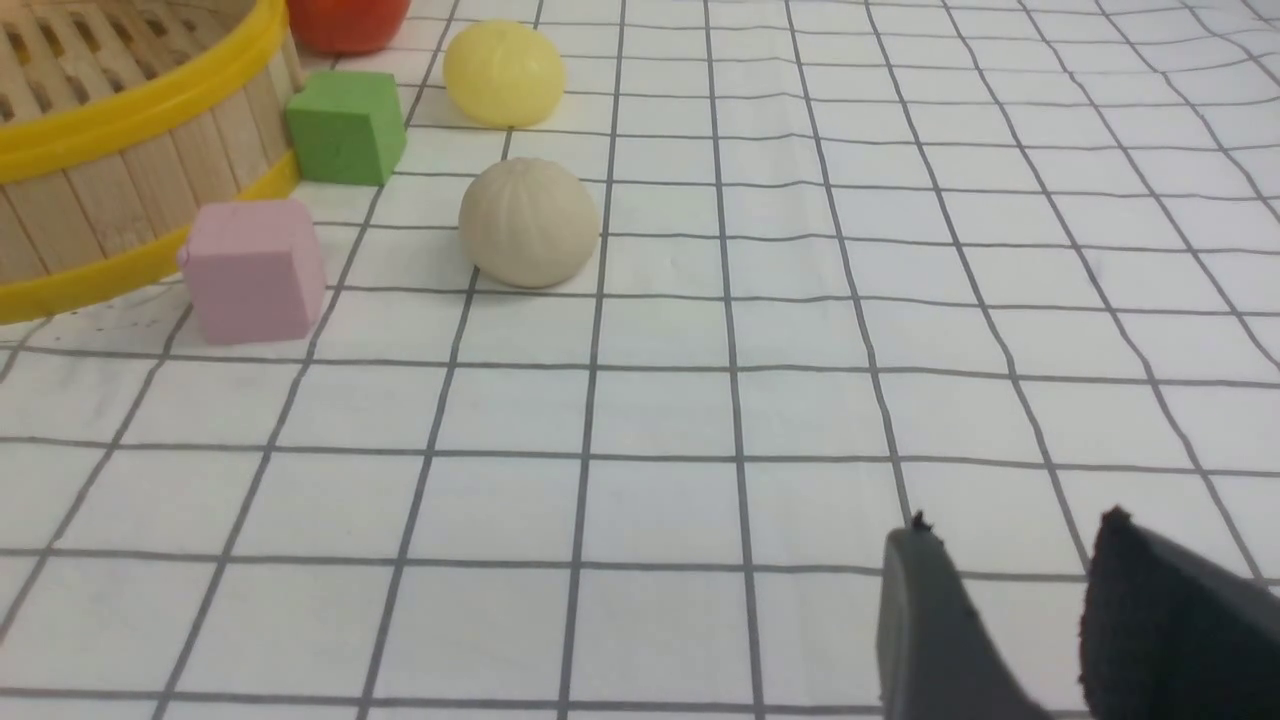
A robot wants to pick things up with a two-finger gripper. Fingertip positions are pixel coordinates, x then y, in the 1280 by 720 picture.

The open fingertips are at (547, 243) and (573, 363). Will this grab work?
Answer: No

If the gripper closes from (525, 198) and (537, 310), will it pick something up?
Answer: Yes

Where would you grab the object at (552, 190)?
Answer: [[426, 256], [631, 227]]

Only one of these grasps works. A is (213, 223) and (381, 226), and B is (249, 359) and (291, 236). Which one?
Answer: B

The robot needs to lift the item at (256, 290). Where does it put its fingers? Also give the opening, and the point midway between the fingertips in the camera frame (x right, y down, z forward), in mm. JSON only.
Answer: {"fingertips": [[183, 297], [353, 291]], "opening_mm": 57, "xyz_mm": [-137, -29, 320]}

